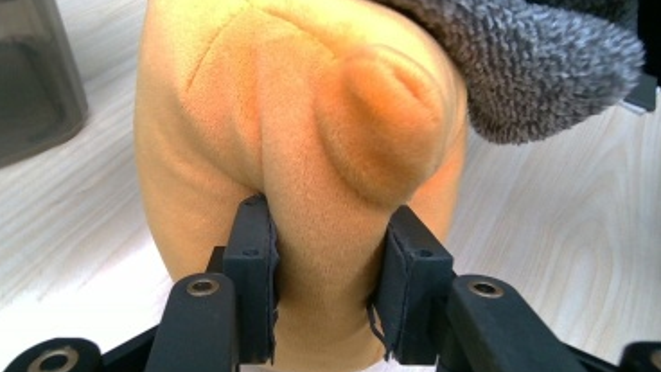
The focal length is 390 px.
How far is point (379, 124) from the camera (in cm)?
7.3
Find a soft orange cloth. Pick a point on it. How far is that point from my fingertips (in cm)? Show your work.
Where the fingertips would meet: pixel (320, 234), depth ≈ 11.4 cm
Soft orange cloth: pixel (302, 97), depth ≈ 7.9 cm
Forward = object depth − fingertip depth = 7.9 − 11.4 = -3.5 cm
Right of the fingertips ≈ -0.7 cm
Down from the fingertips ≈ -3.0 cm
Distance = √(forward² + right² + down²) = √((-3.5)² + (-0.7)² + (-3.0)²) = 4.7 cm
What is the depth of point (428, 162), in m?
0.08
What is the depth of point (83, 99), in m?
0.23
